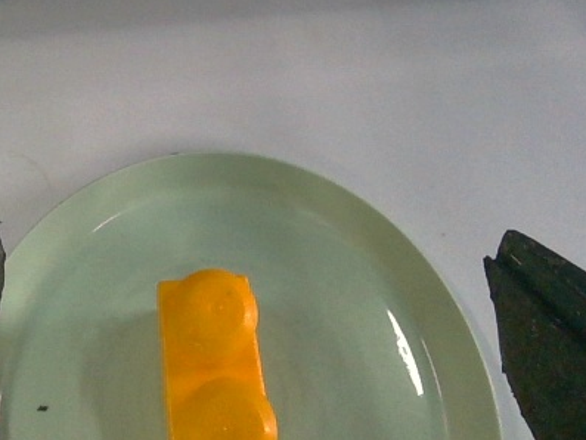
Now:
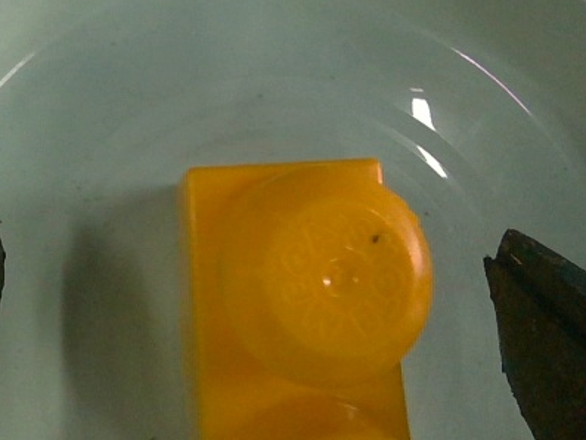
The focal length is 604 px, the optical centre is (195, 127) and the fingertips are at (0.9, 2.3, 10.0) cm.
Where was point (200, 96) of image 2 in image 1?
[167, 261]
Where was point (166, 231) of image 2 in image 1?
[152, 335]
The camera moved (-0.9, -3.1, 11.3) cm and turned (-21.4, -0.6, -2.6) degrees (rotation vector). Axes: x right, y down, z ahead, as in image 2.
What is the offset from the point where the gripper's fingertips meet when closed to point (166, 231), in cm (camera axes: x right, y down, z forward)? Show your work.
Match in image 1: (152, 335)
Lens distortion: small
Corrected for the turn = (152, 335) rotated by (21.4, 0.6, 2.6) degrees = (157, 100)
Shift in y = 100 − 231 = -131 px
Pixels from centre = 100 − 127 = -27 px
Depth = (focal length × move down − pixels from centre × move ahead) ÷ shift = (604 × (-3.1) − (-27) × 11.3) ÷ (-131) = (-1872.4 − (-305.1)) ÷ (-131) = -1567.3 ÷ (-131) = 12.0 cm
Right of the camera = (x − centre x) × depth ÷ focal length = (166 − 195) × 12.0 ÷ 604 = -0.6 cm
Down from the camera = (y − centre y) × depth ÷ focal length = (231 − 127) × 12.0 ÷ 604 = 2.1 cm
Offset = (right, down, depth) − fingertips = (-0.6, 2.1, 12.0) − (0.9, 2.3, 10.0) = (-1.5, -0.2, 2.0) cm
Would the fingertips close on that exact spot? no
